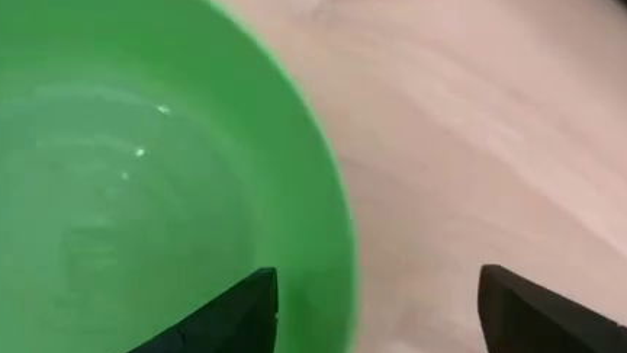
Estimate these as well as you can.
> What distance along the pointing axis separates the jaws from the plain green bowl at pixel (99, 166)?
0.020 m
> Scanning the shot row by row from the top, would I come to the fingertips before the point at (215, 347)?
yes
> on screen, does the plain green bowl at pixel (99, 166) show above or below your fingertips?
above
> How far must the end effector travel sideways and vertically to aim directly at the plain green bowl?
0.070 m to the left; 0.023 m up
